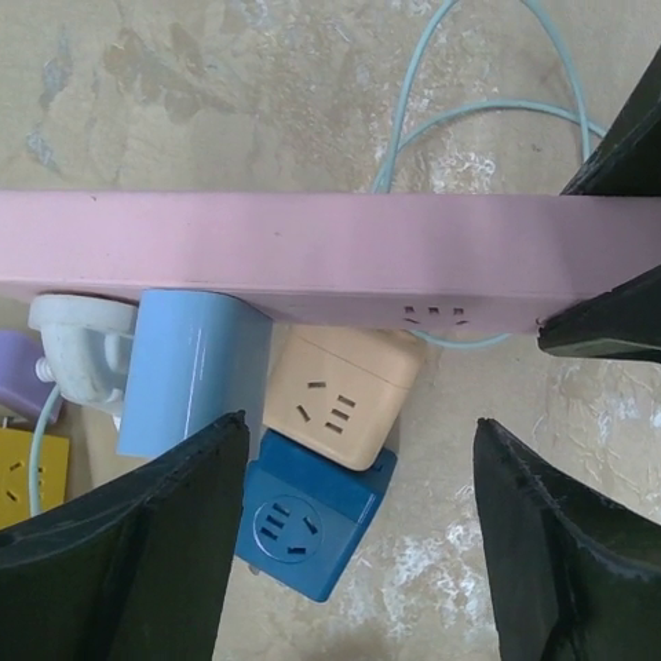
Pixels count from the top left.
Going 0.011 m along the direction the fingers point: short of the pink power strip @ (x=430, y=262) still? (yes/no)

Yes

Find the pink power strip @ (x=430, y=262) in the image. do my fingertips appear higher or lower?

In the image, the fingertips appear lower than the pink power strip @ (x=430, y=262).

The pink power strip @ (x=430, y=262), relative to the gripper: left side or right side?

My answer: right.

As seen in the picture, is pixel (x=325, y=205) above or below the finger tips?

Pixel (x=325, y=205) appears above the finger tips in the picture.

